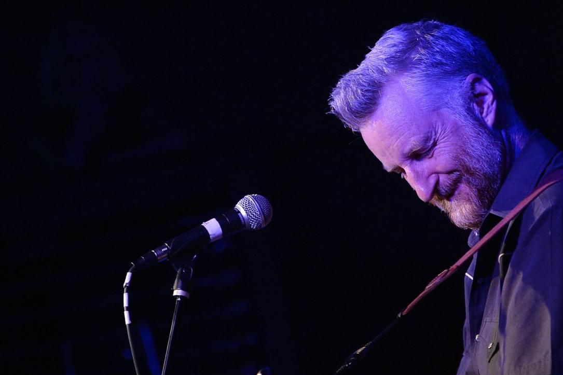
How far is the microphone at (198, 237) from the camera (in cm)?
407.2
